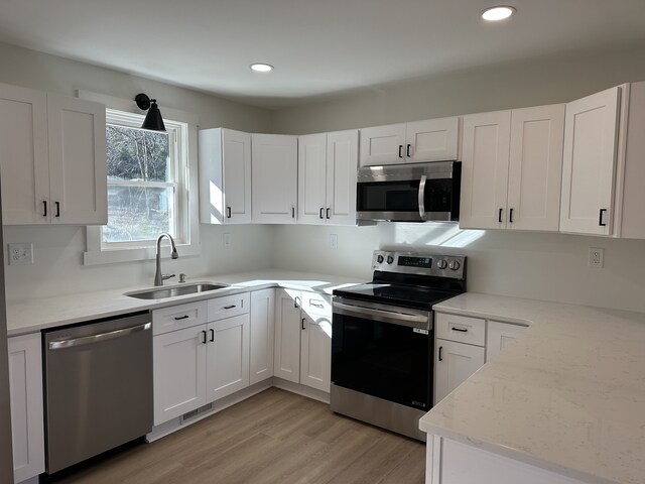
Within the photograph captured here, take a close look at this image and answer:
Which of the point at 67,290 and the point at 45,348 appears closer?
the point at 45,348

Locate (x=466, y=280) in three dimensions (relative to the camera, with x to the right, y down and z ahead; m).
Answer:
(1.03, 0.28, 3.17)

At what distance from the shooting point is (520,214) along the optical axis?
267cm

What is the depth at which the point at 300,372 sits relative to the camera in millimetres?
3443

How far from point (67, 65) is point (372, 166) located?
211 cm

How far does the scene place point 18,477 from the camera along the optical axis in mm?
2127

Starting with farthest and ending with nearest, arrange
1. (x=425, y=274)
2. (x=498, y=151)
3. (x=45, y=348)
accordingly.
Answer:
(x=425, y=274)
(x=498, y=151)
(x=45, y=348)

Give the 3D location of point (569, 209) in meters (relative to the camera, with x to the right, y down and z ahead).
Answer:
(1.37, -0.18, 2.46)

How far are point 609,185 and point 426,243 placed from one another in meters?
1.37

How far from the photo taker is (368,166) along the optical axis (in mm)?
3225

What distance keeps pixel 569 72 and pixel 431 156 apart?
0.96 m

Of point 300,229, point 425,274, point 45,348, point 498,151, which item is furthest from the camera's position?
point 300,229

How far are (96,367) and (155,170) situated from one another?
1616 millimetres

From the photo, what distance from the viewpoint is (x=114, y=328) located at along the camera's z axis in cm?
246

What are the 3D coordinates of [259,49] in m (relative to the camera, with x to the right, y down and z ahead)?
(-0.37, -1.13, 2.61)

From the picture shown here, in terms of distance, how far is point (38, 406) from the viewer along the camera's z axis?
2.20m

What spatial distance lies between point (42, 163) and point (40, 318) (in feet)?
2.70

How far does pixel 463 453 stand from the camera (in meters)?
1.20

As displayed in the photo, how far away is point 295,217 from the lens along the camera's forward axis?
12.2 ft

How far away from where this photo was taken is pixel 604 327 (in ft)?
7.39

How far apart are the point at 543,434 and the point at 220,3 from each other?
6.80 ft

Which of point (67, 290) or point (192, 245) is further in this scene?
point (192, 245)

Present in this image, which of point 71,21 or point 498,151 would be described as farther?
point 498,151
